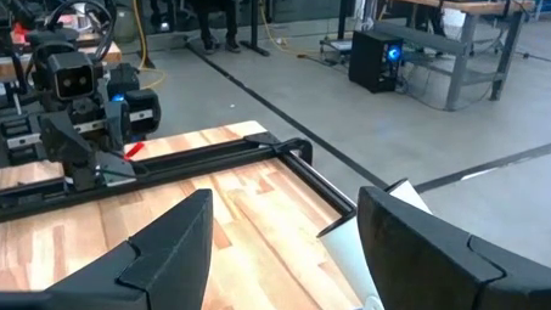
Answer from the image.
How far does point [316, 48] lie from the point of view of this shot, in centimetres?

486 cm.

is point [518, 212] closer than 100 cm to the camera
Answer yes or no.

No.

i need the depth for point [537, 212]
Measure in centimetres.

210 cm.

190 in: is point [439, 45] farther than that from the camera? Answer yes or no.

No.

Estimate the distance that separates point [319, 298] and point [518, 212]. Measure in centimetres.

200 cm.

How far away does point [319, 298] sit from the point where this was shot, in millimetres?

498 mm.

